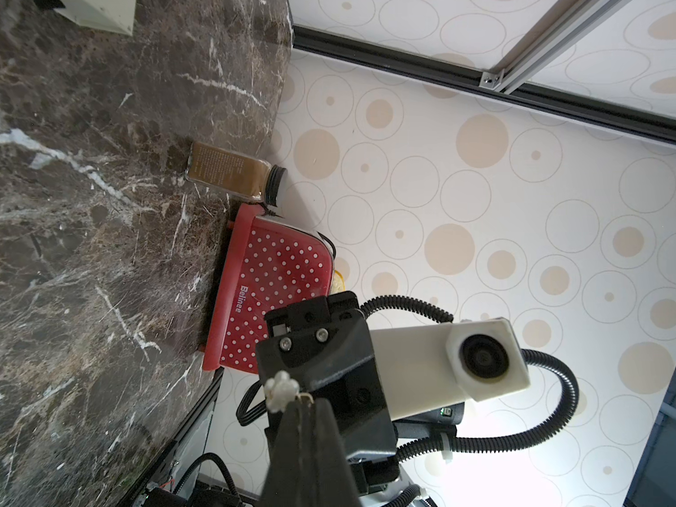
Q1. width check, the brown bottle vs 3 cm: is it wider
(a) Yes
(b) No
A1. (a) Yes

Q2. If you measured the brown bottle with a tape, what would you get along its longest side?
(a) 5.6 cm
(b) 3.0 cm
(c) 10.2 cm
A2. (c) 10.2 cm

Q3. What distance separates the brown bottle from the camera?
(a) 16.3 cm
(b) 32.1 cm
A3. (b) 32.1 cm

